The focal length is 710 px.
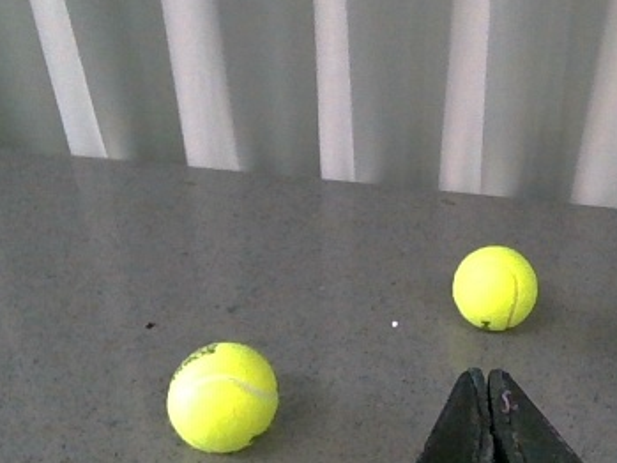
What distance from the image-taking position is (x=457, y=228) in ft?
2.269

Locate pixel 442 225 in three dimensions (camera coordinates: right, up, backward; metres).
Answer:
(0.135, 0.006, -0.699)

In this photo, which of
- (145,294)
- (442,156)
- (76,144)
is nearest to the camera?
(145,294)

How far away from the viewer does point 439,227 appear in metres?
0.696

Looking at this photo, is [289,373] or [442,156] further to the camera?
[442,156]

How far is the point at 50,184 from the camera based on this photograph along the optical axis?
0.792 meters

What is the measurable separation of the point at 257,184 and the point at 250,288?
20.0 cm

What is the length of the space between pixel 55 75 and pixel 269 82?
236 mm

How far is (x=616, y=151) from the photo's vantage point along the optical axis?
0.696m

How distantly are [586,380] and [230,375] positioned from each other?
0.849 feet

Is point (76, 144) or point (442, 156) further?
point (76, 144)

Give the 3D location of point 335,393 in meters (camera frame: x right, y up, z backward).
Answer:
(0.019, -0.113, -0.495)

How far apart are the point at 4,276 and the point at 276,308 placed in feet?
0.784

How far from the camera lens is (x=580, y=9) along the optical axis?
0.656 metres

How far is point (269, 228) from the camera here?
698mm

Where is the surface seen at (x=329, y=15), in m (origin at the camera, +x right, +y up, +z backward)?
(0.022, 0.212, -0.701)

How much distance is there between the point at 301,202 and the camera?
0.746m

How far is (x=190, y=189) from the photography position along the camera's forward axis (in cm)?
77.4

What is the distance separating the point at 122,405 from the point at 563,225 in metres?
0.451

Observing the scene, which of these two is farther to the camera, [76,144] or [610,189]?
[76,144]

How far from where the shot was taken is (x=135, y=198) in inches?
29.91

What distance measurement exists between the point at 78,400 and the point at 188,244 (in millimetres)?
208

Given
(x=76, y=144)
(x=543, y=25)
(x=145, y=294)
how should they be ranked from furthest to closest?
(x=76, y=144) → (x=543, y=25) → (x=145, y=294)
